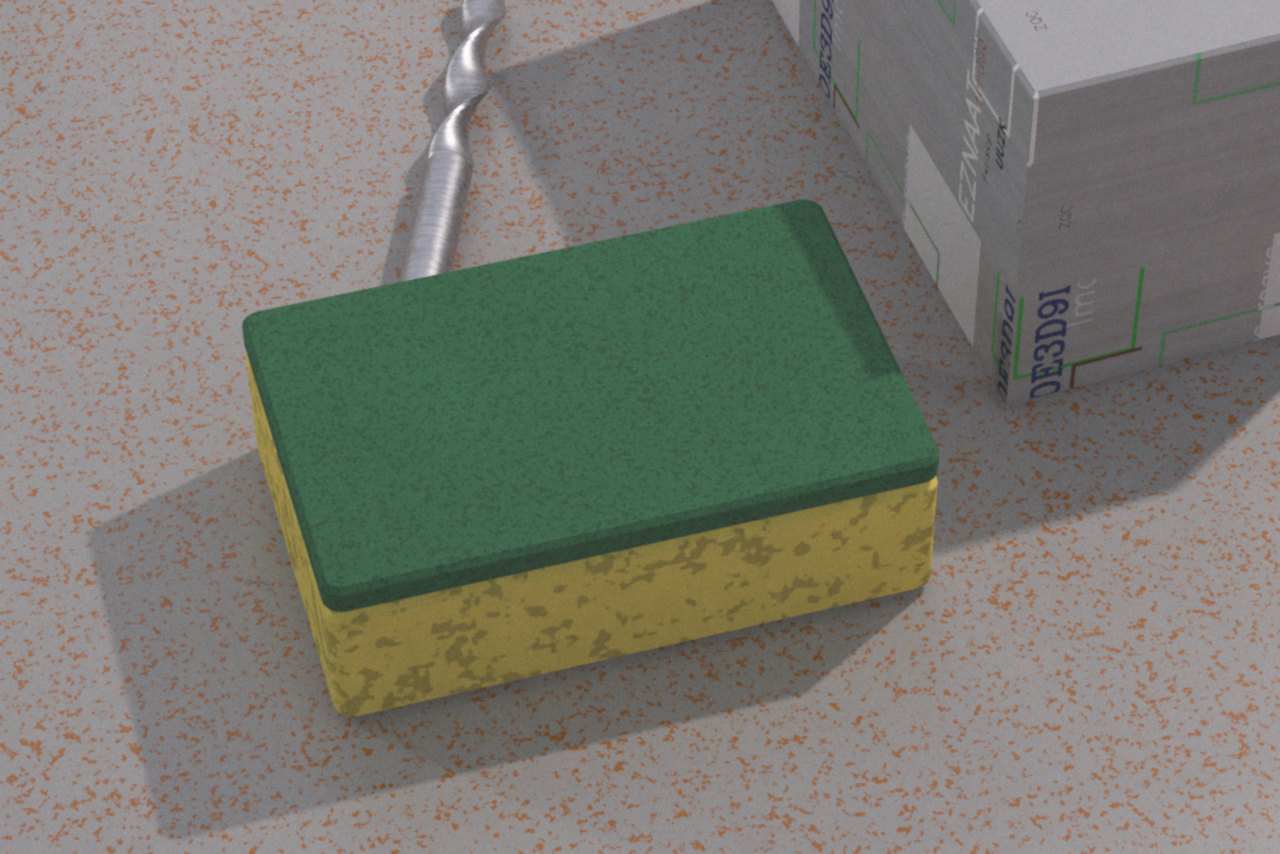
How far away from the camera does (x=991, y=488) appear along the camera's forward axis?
2.074ft

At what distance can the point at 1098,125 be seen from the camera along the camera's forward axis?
0.603 m

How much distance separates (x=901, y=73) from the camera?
657 millimetres

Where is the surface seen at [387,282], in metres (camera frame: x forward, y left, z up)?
(0.671, 0.047, 0.027)

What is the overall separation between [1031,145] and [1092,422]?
0.065 metres

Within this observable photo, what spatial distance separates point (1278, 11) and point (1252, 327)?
2.74 inches

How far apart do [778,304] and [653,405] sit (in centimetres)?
3.2

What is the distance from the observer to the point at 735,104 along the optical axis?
70.5 centimetres

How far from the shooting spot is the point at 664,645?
1.985ft

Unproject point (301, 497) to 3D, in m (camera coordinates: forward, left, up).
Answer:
(0.587, 0.056, -0.012)

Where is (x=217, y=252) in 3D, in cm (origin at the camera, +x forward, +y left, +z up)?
(67.7, 8.0, 3.3)

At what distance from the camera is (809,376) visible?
605 millimetres

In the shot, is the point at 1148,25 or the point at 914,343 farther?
the point at 914,343

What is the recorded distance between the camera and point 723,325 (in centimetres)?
61.4

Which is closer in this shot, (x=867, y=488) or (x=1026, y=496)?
(x=867, y=488)

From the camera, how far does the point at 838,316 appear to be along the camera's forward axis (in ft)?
2.018

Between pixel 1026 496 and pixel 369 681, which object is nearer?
pixel 369 681

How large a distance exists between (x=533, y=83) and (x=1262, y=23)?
0.165m

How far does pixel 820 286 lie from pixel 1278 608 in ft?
0.315

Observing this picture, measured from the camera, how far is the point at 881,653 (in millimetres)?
606

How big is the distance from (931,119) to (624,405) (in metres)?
0.089
